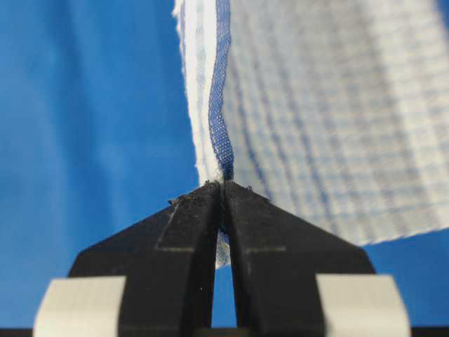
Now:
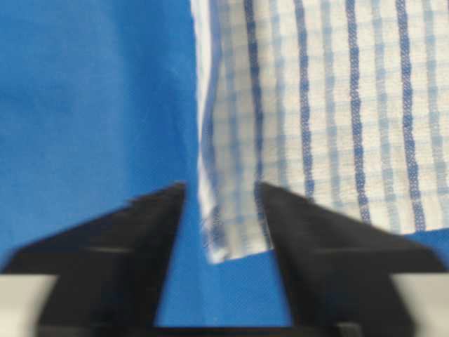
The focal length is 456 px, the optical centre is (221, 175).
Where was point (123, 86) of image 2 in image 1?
[66, 165]
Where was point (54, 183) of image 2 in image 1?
[12, 245]
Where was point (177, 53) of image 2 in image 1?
[108, 137]
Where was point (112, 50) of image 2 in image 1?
[57, 138]
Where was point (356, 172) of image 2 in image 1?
hidden
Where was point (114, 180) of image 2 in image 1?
[61, 239]
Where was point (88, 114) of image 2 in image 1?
[39, 188]
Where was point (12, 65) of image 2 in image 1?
out of view
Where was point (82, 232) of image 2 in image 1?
on the gripper
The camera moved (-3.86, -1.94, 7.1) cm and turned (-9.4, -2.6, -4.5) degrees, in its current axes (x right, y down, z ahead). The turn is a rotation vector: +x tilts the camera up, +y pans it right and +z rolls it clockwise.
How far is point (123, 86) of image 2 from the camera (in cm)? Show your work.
Same point in image 1: (66, 165)
Lens distortion: small
With the camera's turn undone = (66, 165) rotated by (9.4, 2.6, 4.5) degrees = (90, 78)
Parallax in x = 90 - 123 = -33 px
Pixels from centre = 90 - 221 = -131 px
Depth = (focal length * move right - pixels from centre * move ahead) / parallax = (456 * (-3.86) - (-131) * 7.1) / (-33) = (-1760.16 - (-930.1)) / (-33) = -830.06 / (-33) = 25.2 cm
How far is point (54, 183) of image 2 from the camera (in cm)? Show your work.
Same point in image 1: (12, 245)
Lens distortion: small
With the camera's turn undone = (12, 245) rotated by (9.4, 2.6, 4.5) degrees = (36, 154)
Parallax in y = 154 - 183 = -29 px
Pixels from centre = 154 - 175 = -21 px
Depth = (focal length * move down - pixels from centre * move ahead) / parallax = (456 * (-1.94) - (-21) * 7.1) / (-29) = (-884.64 - (-149.1)) / (-29) = -735.54 / (-29) = 25.4 cm
